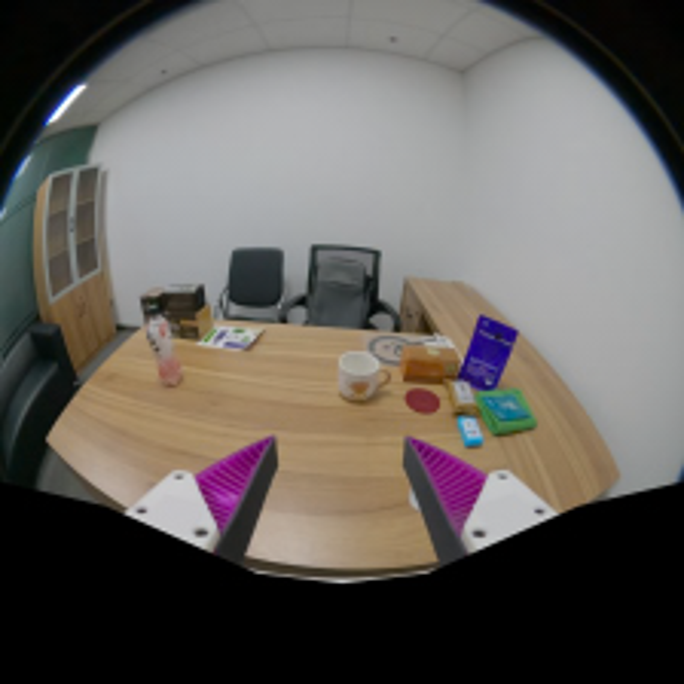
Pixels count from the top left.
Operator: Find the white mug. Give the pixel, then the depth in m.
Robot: 364,377, 0.565 m
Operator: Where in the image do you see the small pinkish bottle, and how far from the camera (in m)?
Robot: 166,346, 0.534 m
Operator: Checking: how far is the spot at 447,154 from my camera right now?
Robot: roughly 1.461 m
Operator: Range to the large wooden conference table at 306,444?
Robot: roughly 0.490 m
